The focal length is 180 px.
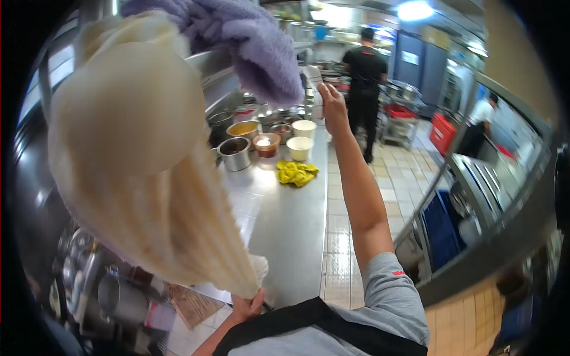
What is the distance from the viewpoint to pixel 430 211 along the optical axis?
2.740 ft

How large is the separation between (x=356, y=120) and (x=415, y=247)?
1.504 metres

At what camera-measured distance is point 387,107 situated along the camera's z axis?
2.217 meters

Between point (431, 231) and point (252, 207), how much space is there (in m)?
0.974

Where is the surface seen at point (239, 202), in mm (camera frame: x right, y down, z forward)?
(-236, 70, 812)

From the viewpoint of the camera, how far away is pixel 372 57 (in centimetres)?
132.1

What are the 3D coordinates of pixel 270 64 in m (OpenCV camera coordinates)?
(-0.012, -0.073, 0.090)

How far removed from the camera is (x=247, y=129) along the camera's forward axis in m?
1.067

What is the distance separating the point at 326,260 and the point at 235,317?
1.249 m

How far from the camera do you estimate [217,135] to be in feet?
4.820

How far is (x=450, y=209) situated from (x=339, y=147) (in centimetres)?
83.1

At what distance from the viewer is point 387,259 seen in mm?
249

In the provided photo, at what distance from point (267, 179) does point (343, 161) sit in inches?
23.00

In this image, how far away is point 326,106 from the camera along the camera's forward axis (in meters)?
0.347

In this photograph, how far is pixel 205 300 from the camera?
119.9cm

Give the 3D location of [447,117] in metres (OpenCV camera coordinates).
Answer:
(2.614, -1.165, 2.013)

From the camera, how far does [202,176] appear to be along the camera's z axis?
0.091 m
